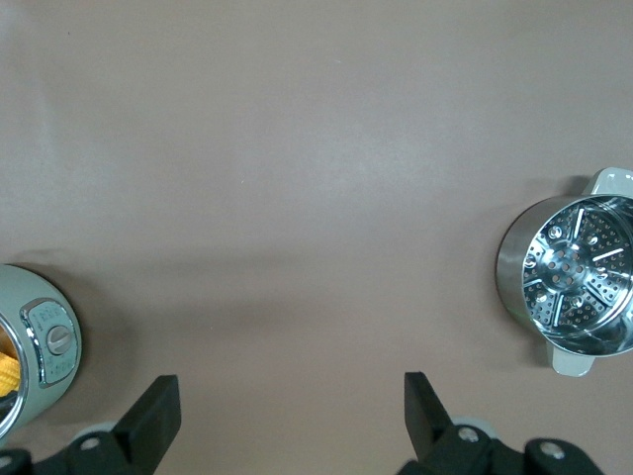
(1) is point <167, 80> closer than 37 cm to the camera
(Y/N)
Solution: N
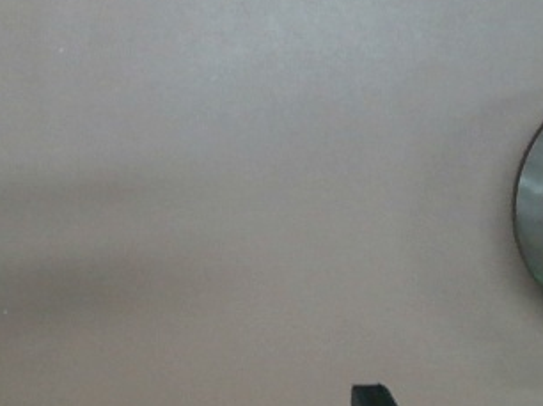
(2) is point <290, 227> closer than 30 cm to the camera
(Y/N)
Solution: N
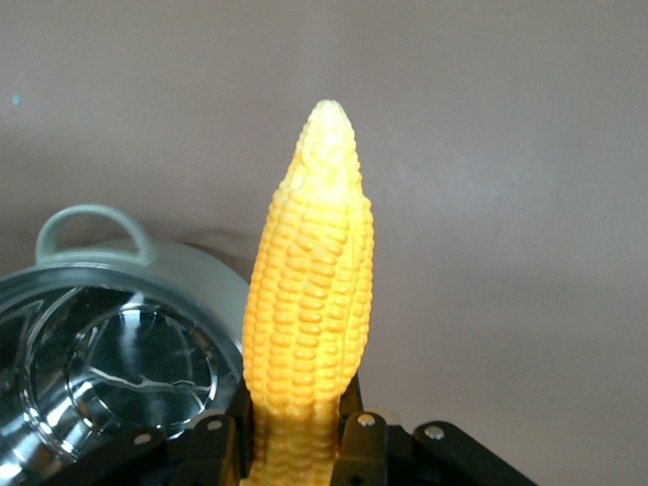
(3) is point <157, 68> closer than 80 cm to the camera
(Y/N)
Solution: Y
